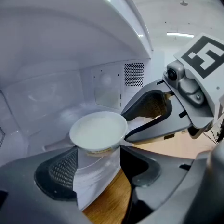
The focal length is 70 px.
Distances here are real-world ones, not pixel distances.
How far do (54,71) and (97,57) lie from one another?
15.5 cm

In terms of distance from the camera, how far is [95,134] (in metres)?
0.097

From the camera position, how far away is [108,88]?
22.1cm

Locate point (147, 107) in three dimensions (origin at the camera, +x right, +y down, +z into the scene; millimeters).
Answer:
(72, -10, 142)

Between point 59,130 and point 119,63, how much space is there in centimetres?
25.5

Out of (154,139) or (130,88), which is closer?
(154,139)

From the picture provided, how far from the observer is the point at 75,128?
4.03 inches

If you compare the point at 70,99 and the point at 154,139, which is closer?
the point at 154,139

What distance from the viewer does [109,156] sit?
4.97 inches

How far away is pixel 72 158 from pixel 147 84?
17.6 cm

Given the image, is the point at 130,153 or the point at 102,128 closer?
the point at 130,153

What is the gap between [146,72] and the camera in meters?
0.152

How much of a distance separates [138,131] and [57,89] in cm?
28.4

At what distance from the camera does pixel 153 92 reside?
12.2cm

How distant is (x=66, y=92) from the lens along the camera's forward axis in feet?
0.820

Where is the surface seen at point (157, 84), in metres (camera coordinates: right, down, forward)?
(0.087, -0.052, 0.125)

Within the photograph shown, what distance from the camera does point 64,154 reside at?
0.177ft
